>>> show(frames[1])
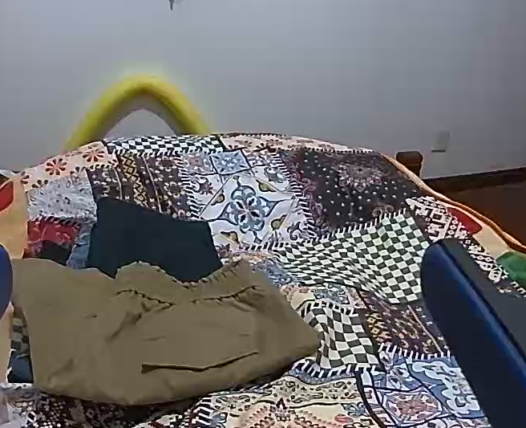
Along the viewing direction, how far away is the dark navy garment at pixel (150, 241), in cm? 69.7
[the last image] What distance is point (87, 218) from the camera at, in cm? 76.7
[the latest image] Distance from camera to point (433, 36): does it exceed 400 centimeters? No
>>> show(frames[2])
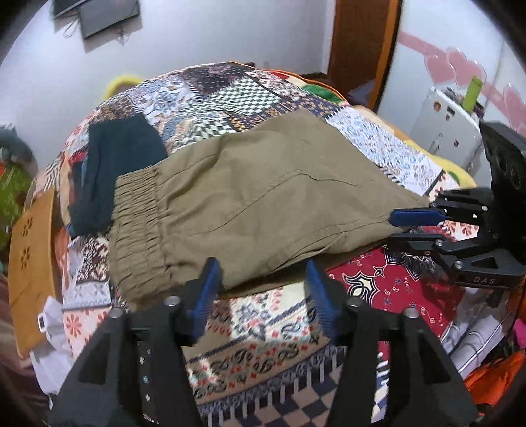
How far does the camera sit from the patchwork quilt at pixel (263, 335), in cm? 12.0
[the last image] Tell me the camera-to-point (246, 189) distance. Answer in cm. 18.1
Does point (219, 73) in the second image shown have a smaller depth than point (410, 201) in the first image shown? Yes
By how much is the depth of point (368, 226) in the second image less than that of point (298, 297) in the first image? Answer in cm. 46.1
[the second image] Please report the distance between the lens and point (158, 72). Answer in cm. 105.4
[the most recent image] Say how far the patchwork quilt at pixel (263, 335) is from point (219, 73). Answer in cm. 75.4
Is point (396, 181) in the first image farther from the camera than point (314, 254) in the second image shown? Yes
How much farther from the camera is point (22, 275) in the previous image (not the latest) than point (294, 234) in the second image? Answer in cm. 37.9
